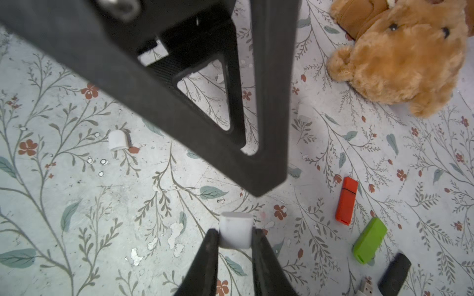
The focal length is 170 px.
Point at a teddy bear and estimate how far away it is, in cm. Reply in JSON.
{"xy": [400, 51], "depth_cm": 19.2}
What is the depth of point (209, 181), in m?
0.191
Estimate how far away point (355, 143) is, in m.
0.243
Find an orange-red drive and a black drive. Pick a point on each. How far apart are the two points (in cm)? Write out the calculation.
Orange-red drive: at (347, 200), depth ≈ 21.1 cm
Black drive: at (395, 274), depth ≈ 20.1 cm
Offset across the image ≈ 9.6 cm
Depth offset = 21.1 − 20.1 = 1.0 cm
Distance = √(offset across the image² + depth offset²) = √(9.6² + 1.0²) = 9.7 cm
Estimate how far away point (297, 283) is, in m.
0.185
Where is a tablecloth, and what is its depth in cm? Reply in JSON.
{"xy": [76, 204], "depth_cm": 16.3}
